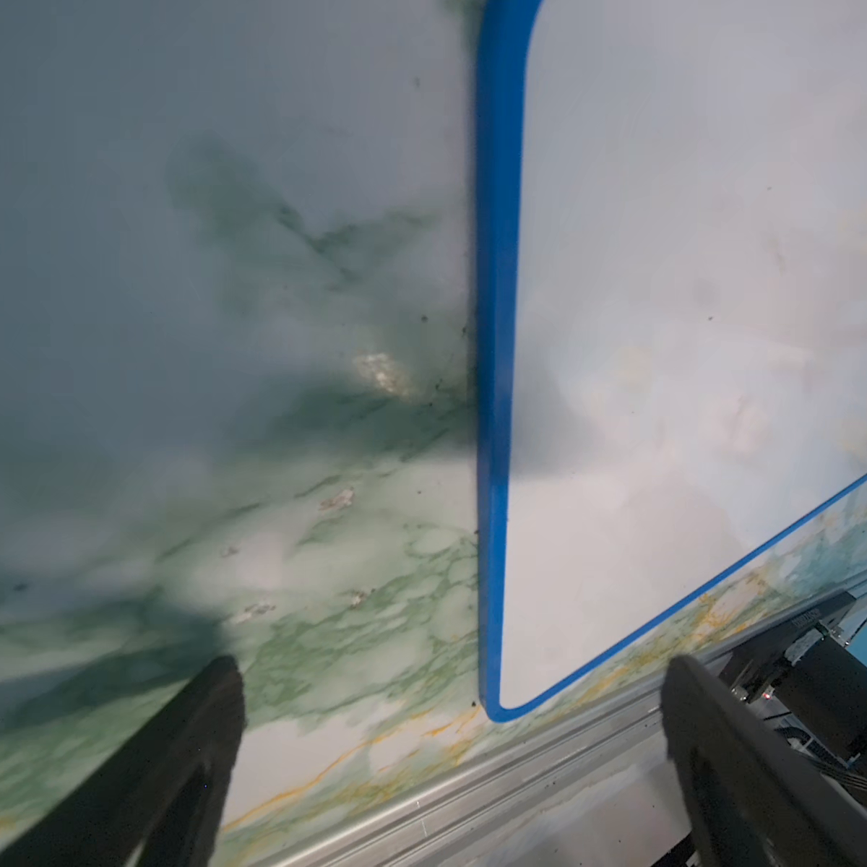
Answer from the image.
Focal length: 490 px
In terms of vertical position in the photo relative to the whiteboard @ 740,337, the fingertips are further down.
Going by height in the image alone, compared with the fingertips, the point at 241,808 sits lower.
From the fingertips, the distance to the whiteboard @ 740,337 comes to 12 centimetres.
